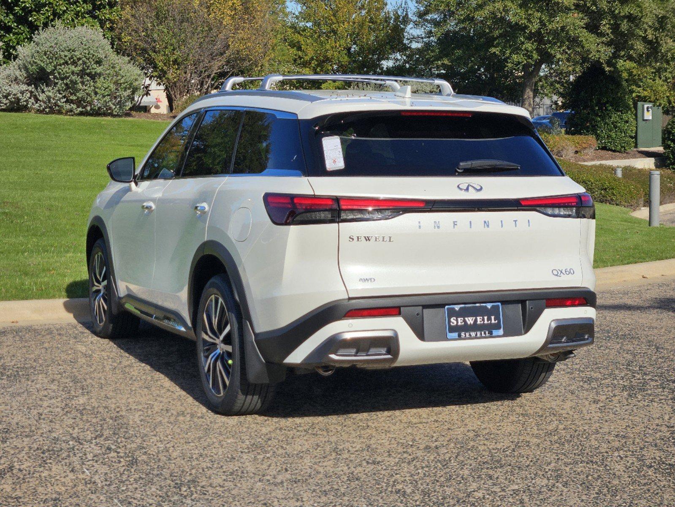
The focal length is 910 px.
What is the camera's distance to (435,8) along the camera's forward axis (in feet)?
129

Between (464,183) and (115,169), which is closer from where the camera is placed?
(464,183)

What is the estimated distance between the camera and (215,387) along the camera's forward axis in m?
5.34

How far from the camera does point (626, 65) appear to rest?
33.1 metres

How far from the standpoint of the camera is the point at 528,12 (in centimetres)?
3372

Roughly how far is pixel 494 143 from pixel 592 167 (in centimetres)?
1896

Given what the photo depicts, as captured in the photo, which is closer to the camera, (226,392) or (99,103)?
(226,392)

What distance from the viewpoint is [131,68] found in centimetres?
3173

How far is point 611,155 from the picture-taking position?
32469mm

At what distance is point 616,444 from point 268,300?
77.7 inches

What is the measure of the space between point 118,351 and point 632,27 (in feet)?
100

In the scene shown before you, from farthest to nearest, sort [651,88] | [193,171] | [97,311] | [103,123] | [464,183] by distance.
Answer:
1. [651,88]
2. [103,123]
3. [97,311]
4. [193,171]
5. [464,183]

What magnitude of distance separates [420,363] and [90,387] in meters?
2.39

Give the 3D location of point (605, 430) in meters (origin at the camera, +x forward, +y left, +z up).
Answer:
(5.05, -1.48, -0.98)

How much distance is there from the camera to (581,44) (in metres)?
33.6

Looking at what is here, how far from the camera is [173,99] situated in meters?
38.2

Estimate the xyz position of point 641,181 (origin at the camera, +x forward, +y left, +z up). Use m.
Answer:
(23.06, -7.68, 1.82)

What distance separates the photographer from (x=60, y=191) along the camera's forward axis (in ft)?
52.9

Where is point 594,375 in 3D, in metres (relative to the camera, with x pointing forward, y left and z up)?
(6.34, -1.78, -0.85)

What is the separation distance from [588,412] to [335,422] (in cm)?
151

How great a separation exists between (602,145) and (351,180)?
32.2 m

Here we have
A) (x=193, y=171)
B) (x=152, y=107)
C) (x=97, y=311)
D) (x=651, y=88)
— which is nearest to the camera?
(x=193, y=171)

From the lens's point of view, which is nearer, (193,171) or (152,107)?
(193,171)
